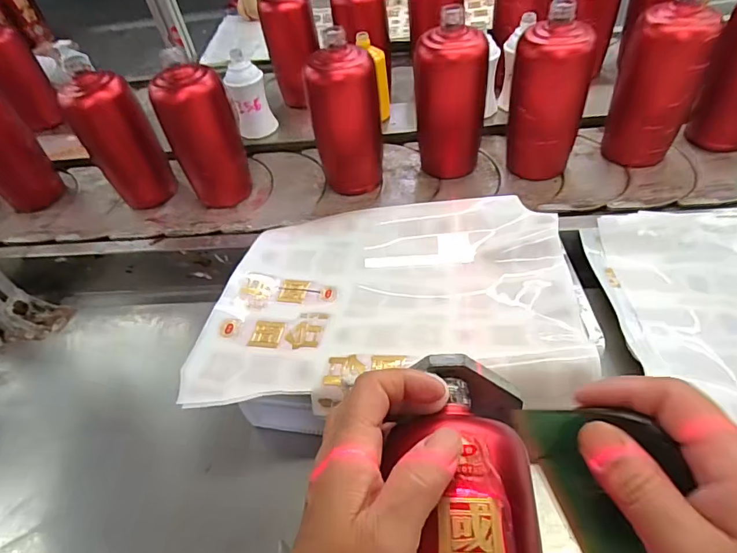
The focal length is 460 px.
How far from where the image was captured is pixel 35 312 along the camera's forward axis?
53.6cm

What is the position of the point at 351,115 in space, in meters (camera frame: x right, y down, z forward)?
(-0.020, -0.185, 0.528)

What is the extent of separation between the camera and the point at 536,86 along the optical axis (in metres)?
0.502

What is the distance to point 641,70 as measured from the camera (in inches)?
20.19

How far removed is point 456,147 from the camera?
0.566 meters

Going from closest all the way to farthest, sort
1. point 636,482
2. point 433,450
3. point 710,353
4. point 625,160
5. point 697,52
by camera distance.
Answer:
1. point 636,482
2. point 433,450
3. point 710,353
4. point 697,52
5. point 625,160

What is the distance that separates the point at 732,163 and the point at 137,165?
0.745 m

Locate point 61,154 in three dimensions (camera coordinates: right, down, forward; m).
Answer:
(-0.481, -0.191, 0.722)

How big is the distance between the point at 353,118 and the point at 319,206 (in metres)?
0.120

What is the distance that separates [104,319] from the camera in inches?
20.86

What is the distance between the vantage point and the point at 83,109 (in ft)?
1.749

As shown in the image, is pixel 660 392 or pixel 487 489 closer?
pixel 660 392

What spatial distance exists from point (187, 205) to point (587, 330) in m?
0.514

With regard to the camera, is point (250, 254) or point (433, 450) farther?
point (250, 254)

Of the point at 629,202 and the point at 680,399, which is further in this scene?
the point at 629,202

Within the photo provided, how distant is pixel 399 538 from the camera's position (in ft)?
0.614

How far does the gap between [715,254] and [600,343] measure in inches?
8.90

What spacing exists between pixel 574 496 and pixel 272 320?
275 millimetres

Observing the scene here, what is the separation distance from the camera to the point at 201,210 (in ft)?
2.020

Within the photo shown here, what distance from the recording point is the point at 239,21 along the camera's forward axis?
1.114 metres

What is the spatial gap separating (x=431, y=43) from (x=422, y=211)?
7.29 inches

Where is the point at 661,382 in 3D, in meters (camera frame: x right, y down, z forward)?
(0.126, 0.045, 0.198)

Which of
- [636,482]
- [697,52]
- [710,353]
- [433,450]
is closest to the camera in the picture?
[636,482]
